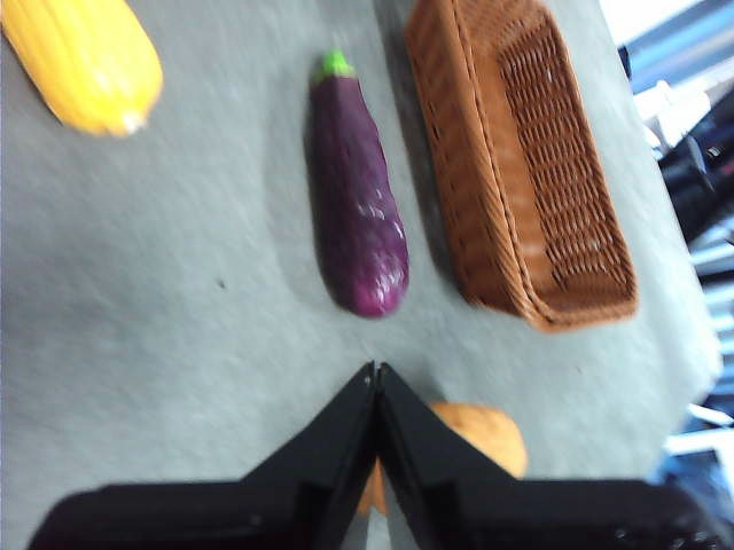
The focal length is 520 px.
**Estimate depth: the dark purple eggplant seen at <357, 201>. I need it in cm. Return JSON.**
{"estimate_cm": 27.0}

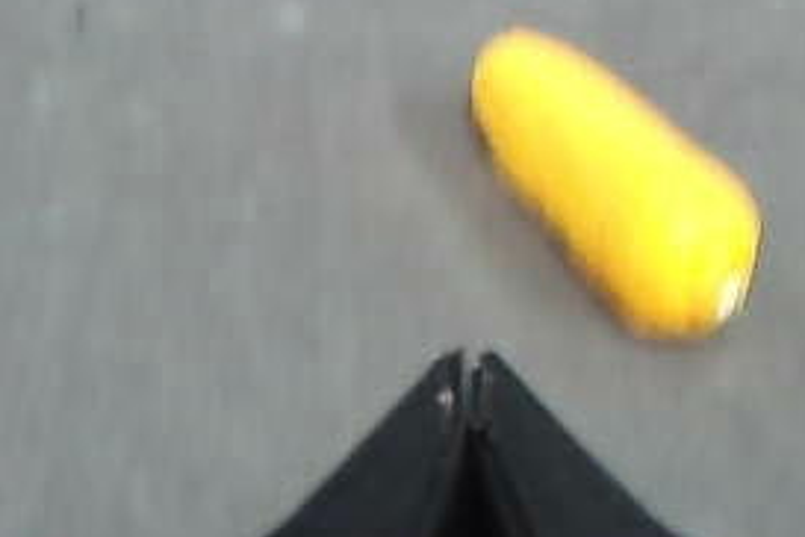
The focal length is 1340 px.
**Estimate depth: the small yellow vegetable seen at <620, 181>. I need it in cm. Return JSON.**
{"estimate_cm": 37.5}

